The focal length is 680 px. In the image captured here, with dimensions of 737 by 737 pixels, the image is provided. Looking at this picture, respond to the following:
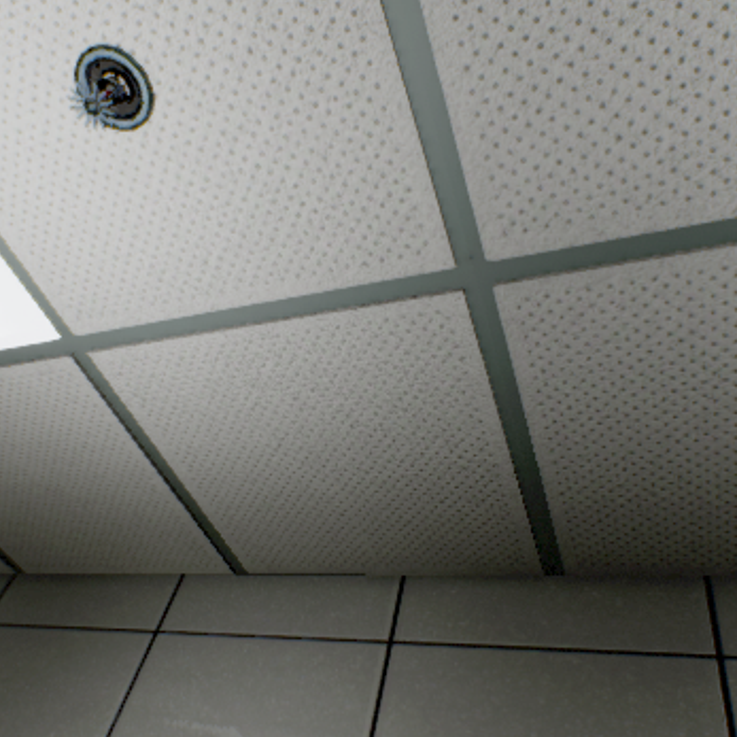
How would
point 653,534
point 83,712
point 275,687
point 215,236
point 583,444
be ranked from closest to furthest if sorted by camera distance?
point 215,236 → point 583,444 → point 653,534 → point 275,687 → point 83,712

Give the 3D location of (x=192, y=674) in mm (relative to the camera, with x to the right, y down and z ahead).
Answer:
(-533, 924, 1993)

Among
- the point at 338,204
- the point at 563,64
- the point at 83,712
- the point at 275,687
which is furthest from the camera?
the point at 83,712

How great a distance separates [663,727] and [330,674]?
842 mm

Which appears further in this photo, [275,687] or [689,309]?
[275,687]

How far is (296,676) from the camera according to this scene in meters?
1.88

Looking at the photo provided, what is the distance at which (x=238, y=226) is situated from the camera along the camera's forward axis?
133cm

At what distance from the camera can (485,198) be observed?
3.91 ft

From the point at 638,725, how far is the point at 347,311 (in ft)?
3.72

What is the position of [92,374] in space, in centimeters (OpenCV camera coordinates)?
(-71, 2, 173)

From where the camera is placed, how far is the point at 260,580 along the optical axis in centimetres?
219

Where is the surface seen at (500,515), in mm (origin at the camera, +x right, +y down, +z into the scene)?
(334, 378, 1736)

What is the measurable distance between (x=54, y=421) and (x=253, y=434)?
1.99 ft

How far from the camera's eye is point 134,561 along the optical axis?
7.59 ft

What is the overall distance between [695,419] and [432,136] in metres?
0.79

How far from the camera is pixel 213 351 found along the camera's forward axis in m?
1.57

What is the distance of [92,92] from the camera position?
3.96 feet

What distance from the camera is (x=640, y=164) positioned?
110 cm

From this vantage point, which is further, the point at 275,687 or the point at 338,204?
the point at 275,687

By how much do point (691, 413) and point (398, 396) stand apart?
60 cm

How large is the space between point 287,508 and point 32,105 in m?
1.17

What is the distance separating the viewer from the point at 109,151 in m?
1.28

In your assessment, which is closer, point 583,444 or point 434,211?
point 434,211
